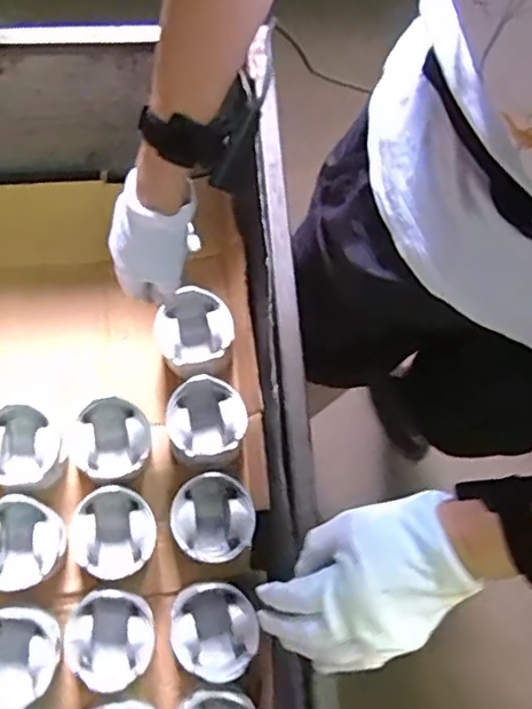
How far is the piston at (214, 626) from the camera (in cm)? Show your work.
Edges: (214, 582), (214, 684)
Real size ≈ 11.0 cm
Size in pixels = 684 − 582 = 102 px
Focal length ≈ 660 px
Depth = focal length × real size ÷ size in pixels = 660 × 11.0 ÷ 102 = 71.2 cm
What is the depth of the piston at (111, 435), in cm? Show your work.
Edges: (109, 396), (109, 484)
Real size ≈ 10.3 cm
Size in pixels = 484 − 396 = 88 px
Depth = focal length × real size ÷ size in pixels = 660 × 10.3 ÷ 88 = 77.3 cm
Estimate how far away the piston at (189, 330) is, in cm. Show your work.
Edges: (193, 284), (193, 364)
Real size ≈ 9.7 cm
Size in pixels = 364 − 284 = 80 px
Depth = focal length × real size ÷ size in pixels = 660 × 9.7 ÷ 80 = 80.0 cm
